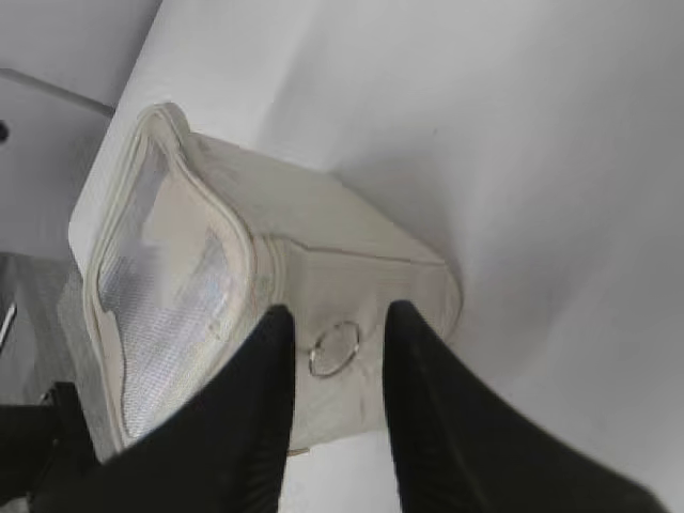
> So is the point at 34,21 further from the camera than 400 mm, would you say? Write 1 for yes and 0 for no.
1
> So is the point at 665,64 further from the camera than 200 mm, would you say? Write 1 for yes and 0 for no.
1
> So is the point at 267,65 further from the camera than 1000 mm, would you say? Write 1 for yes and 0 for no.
0
